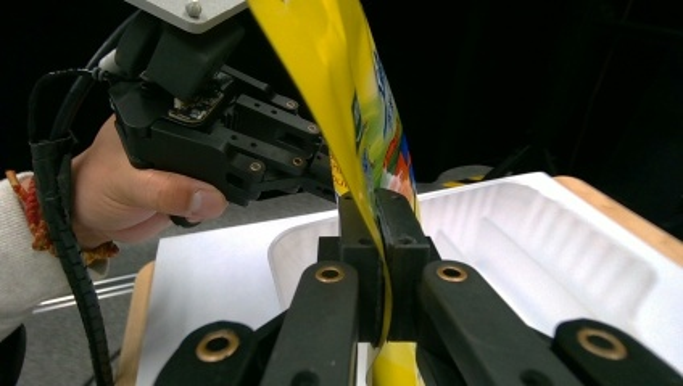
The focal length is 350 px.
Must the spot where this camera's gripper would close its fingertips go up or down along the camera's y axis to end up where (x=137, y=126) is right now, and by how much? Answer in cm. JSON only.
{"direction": "up", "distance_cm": 3.6}

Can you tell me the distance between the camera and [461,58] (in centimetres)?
115.5

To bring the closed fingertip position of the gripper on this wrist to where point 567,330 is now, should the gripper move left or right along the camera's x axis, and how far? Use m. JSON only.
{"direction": "right", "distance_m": 0.026}

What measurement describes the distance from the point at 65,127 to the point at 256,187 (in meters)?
0.102

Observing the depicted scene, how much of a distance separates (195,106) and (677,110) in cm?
144.8

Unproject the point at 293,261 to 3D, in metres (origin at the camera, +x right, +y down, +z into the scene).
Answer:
(-0.036, 0.052, 0.266)

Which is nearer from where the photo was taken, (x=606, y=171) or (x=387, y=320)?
(x=387, y=320)

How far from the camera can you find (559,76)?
1.186 m

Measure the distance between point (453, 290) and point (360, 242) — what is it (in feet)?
0.076

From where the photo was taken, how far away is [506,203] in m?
0.316

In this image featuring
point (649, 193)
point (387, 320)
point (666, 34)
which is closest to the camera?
point (387, 320)

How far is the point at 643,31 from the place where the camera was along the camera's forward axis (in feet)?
3.246

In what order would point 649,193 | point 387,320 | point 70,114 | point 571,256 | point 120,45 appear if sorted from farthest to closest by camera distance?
point 649,193 > point 571,256 > point 70,114 > point 120,45 > point 387,320

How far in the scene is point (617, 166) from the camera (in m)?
1.222

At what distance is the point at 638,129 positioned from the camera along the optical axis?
114.2 centimetres

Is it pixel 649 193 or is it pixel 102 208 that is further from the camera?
pixel 649 193

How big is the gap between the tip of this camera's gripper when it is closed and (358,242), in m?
0.034

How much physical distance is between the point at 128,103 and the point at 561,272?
31.8 centimetres

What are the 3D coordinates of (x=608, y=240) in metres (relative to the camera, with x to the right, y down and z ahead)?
(0.192, 0.035, 0.250)

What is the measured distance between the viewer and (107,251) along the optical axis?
8.76 inches

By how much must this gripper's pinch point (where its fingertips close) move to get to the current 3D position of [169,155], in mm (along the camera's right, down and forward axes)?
(-88, -24, 50)

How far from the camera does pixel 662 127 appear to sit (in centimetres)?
111.2

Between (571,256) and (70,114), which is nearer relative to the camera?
(70,114)

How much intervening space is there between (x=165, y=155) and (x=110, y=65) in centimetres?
4.6

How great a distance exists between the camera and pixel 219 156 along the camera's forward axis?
162mm

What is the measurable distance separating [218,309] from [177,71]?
0.221m

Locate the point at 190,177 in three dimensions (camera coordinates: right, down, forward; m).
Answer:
(-0.073, -0.007, 0.170)
